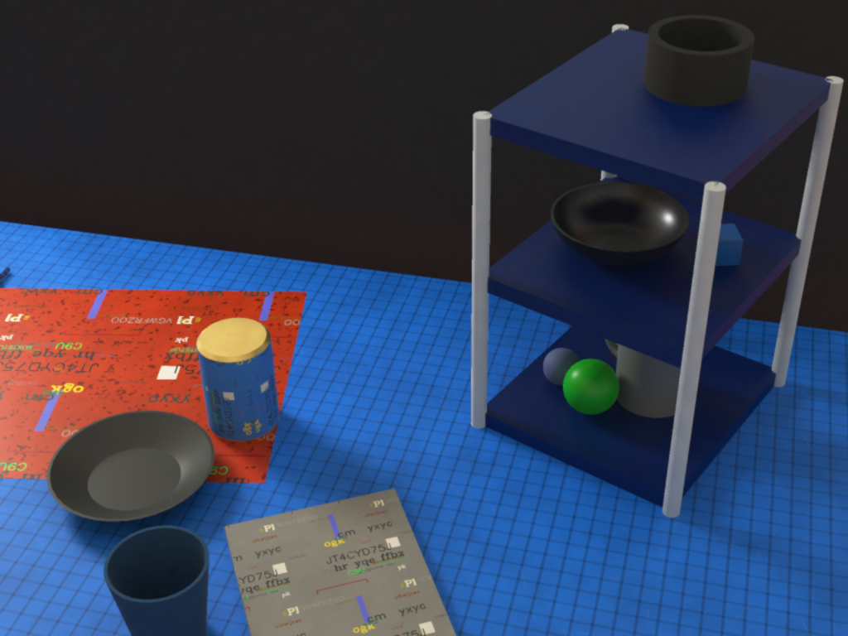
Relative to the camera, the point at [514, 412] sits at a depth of 1.3 m.
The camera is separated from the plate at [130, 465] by 1.2 m.
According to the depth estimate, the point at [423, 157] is 1.5 m from the camera.
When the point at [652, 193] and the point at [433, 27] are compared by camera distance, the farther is the point at [433, 27].
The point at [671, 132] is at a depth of 1.1 m.
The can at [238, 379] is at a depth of 1.2 m.
